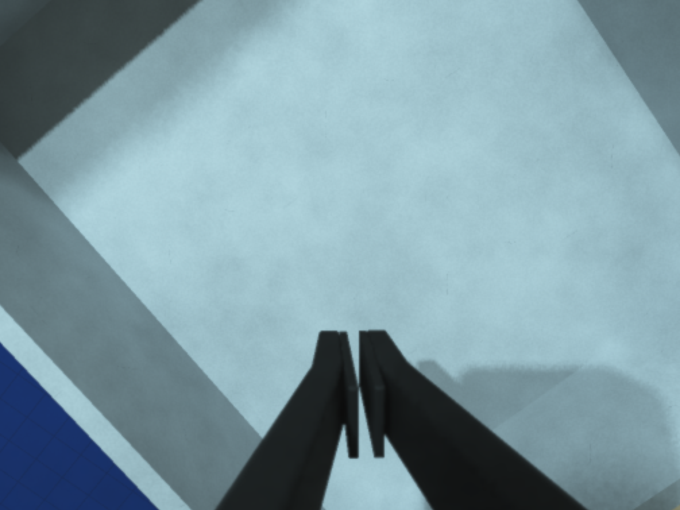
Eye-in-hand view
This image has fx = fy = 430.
Prompt: How far into the scene is the bin at pixel [342, 182], counting from the camera? Use a full sentence.
Response: From the viewpoint of this photo, the bin at pixel [342, 182] is 17.8 centimeters away.

Prompt: how far between the bin at pixel [342, 182] and the point at [489, 126]
Use a full sentence.
Response: The point at [489, 126] lies at a distance from the bin at pixel [342, 182] of about 6.4 centimeters.

Prompt: How far away from the viewer does the point at [667, 332] sit? Use a full sentence.
Response: In camera coordinates, the point at [667, 332] has a depth of 18.6 centimeters.

Prompt: Let me know the depth of the point at [139, 404]. Use a full sentence.
Response: The distance between the lens and the point at [139, 404] is 14.1 centimeters.

Prompt: Tell me how far into the scene the point at [313, 293] sits, measured from the camera. Use a full sentence.
Response: The camera sees the point at [313, 293] at a depth of 18.6 centimeters.

